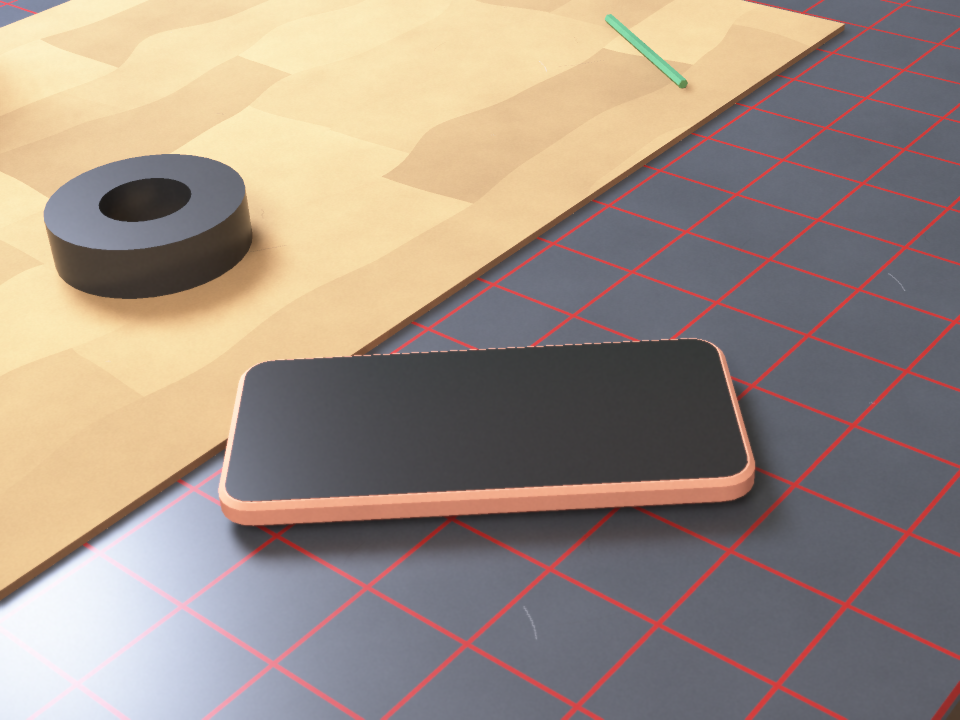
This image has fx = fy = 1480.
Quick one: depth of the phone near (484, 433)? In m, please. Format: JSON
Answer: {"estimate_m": 0.415}
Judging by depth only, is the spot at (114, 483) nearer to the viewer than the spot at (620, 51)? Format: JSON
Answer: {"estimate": true}
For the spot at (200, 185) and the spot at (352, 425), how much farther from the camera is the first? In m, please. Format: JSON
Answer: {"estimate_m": 0.103}
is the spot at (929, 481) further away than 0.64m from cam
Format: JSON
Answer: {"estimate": false}
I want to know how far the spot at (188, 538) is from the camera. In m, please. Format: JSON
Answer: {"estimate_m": 0.401}
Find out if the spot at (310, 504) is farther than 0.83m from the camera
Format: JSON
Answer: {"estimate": false}
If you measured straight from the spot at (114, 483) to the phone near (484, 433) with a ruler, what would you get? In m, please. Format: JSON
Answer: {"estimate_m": 0.105}
